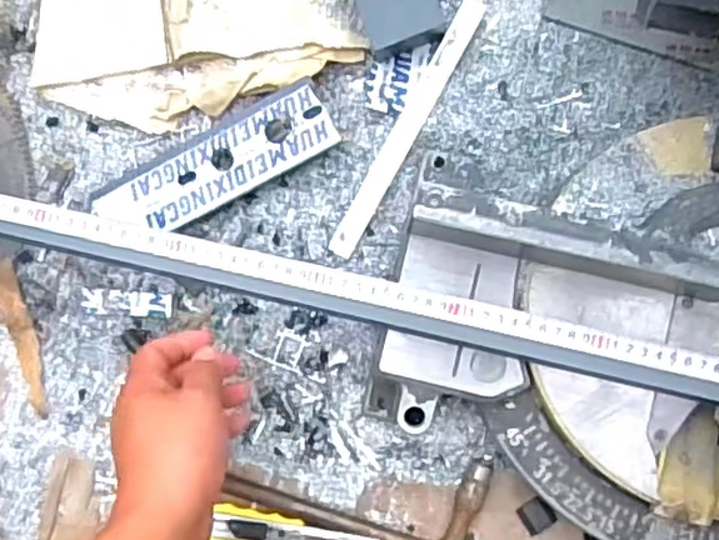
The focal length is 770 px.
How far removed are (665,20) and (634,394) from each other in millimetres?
252

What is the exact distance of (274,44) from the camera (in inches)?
26.07

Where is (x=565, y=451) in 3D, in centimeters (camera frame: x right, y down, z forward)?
(15.3, 13.5, 56.3)

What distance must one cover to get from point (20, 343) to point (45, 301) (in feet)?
0.136

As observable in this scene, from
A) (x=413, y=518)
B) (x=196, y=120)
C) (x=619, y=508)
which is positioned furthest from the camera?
(x=196, y=120)

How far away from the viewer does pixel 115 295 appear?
65.2cm

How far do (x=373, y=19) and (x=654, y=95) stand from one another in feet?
0.785

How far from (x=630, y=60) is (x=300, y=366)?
37.4cm

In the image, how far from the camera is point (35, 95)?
700mm

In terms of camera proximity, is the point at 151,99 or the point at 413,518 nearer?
the point at 413,518

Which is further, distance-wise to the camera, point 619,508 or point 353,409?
point 353,409

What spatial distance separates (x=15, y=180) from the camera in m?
0.683

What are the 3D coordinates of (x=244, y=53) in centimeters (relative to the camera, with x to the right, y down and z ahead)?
(-9.9, -18.7, 67.2)

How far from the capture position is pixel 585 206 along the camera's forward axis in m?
0.555

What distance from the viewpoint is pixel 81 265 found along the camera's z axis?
66.5 cm

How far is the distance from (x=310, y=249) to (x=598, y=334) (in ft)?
0.817

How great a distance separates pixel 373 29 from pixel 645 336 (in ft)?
1.073

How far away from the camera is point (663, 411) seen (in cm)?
53.8

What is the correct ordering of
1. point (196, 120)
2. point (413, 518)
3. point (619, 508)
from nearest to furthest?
point (619, 508), point (413, 518), point (196, 120)

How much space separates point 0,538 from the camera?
625 millimetres

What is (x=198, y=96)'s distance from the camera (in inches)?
26.57

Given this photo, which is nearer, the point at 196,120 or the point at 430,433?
the point at 430,433

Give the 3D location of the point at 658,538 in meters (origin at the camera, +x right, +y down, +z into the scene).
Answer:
(0.217, 0.195, 0.548)
